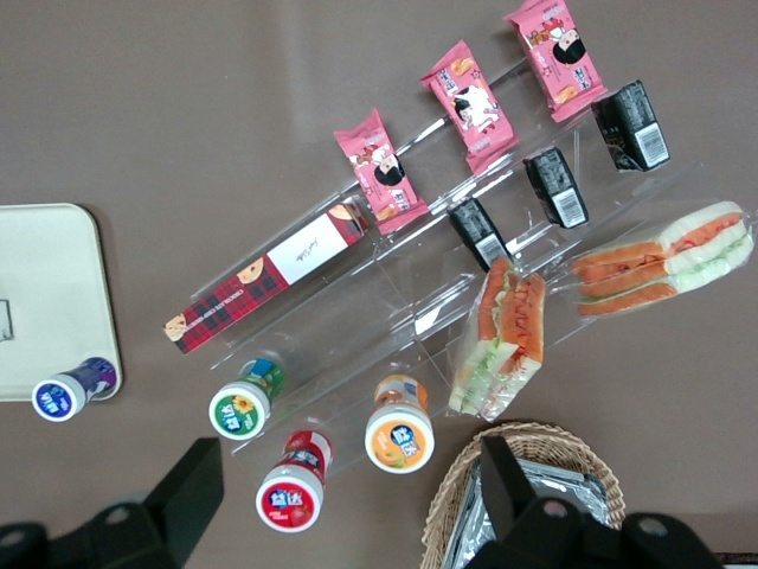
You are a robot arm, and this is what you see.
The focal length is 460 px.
Please report the distance between the lens and the small black packet at (624, 115).
A: 54.5 cm
B: 38.5 cm
B
Do you know how wide the small black packet at (624, 115) is?
A: 7.0 cm
B: 4.6 cm
C: 10.8 cm
D: 16.4 cm
B
Along its longest axis, how long is the small black packet at (624, 115)?
A: 2.1 cm
B: 7.2 cm
C: 13.3 cm
D: 3.9 cm
B
